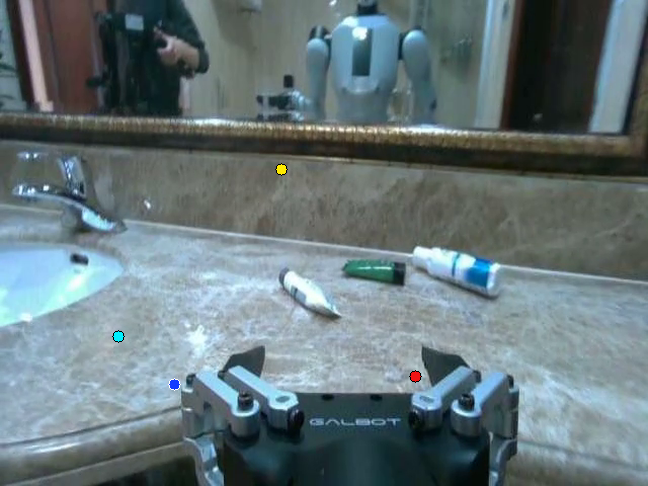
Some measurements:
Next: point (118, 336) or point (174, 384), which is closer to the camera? Point (174, 384).
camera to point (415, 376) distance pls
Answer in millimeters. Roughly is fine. Around 331 mm.
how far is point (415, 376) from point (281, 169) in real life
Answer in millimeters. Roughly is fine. Around 434 mm.
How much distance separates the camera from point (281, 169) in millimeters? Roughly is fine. Around 662 mm.
